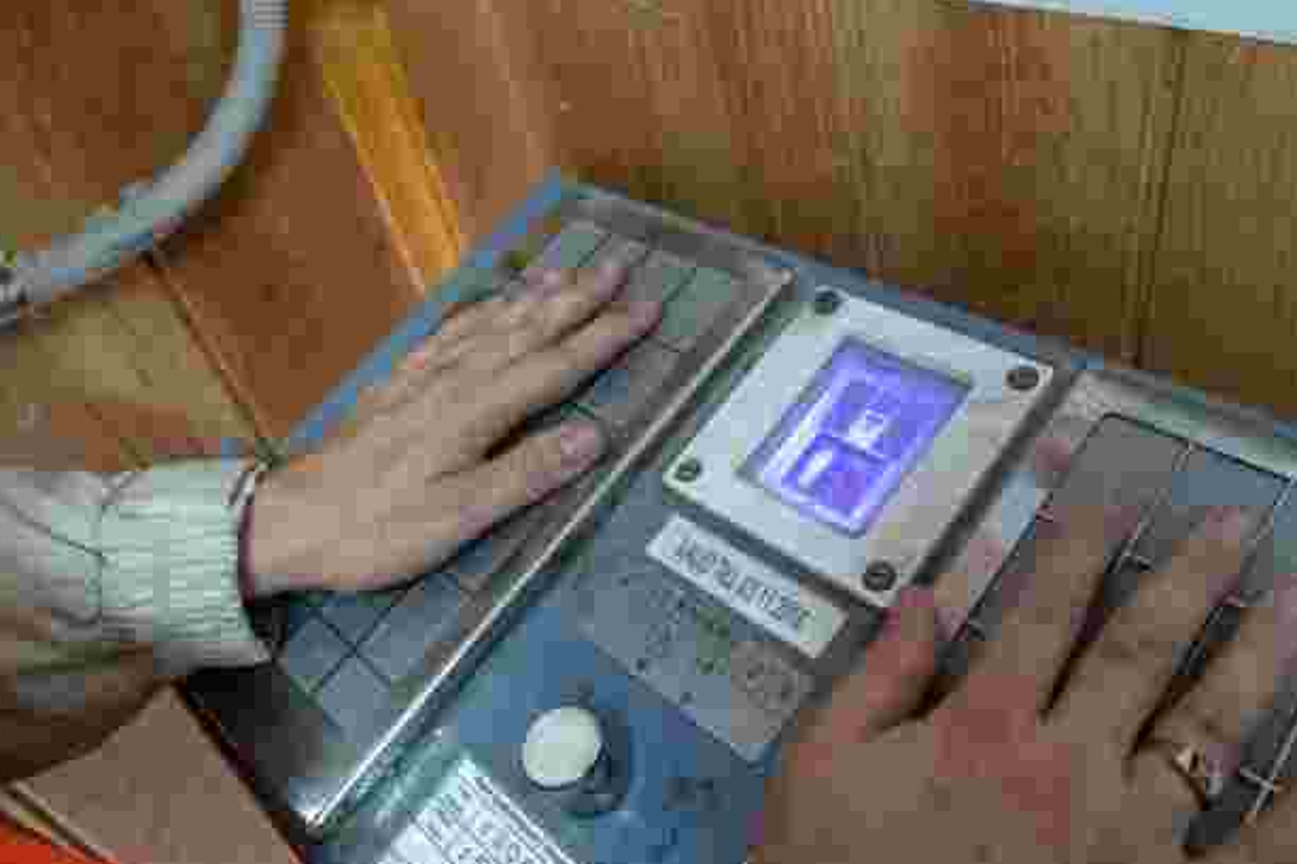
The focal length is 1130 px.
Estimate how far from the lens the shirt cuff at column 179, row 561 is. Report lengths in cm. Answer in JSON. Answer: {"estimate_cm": 46.2}
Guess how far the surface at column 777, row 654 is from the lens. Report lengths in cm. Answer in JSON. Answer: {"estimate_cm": 39.2}
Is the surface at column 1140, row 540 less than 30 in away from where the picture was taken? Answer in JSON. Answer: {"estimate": true}
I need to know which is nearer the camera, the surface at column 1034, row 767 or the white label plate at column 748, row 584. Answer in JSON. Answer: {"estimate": "surface at column 1034, row 767"}
